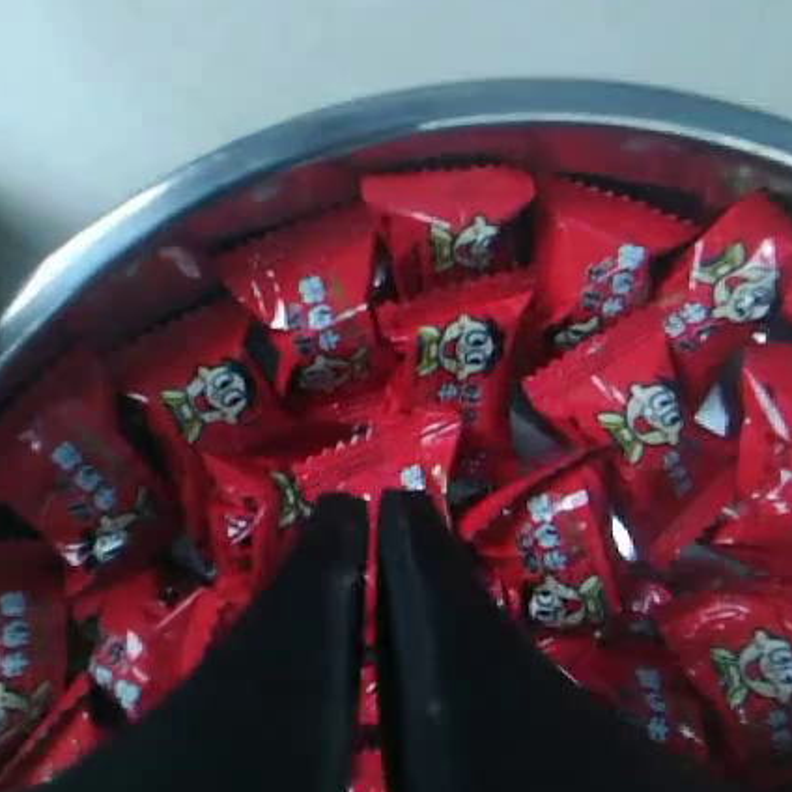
### How far should I advance the hand so its fingertips are level with the red candy at pixel 449,219? Tell me briefly.
Roughly 0.051 metres.

### How far must I push the gripper forward so the fingertips line up with the bowl at pixel 686,150? Tell me briefly.
0.051 metres in the pointing direction.

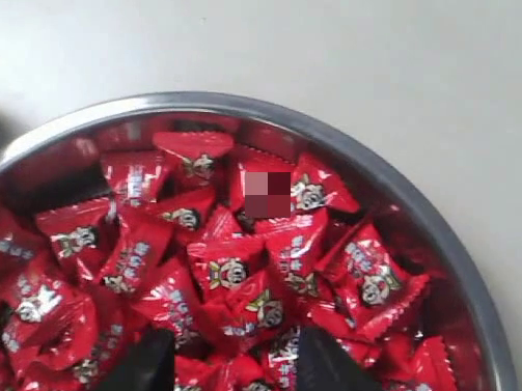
### How far should I advance the hand so its fingertips are level with the red candy at pixel 135,175? Tell me briefly.
Roughly 0.102 metres.

### How far must I push the gripper forward so the fingertips line up with the bowl at pixel 459,310? Tell me briefly.
0.051 metres in the pointing direction.

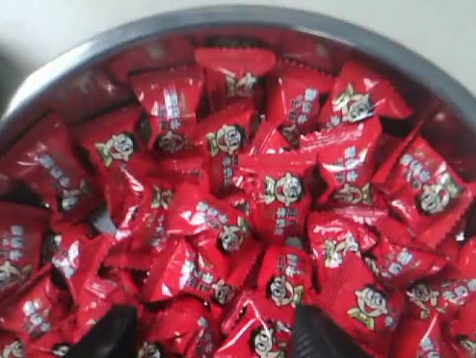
### How far should I advance the hand so its fingertips are level with the red candy at pixel 233,69? Tell me briefly.
Roughly 0.081 metres.

### How far must I push the gripper forward so the fingertips line up with the bowl at pixel 72,86? Tell me briefly.
0.078 metres in the pointing direction.

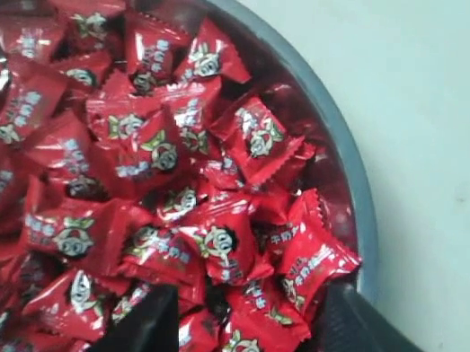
### How far should I advance the hand so its fingertips are level with the red candy at pixel 212,57? Tell me briefly.
Roughly 0.089 metres.

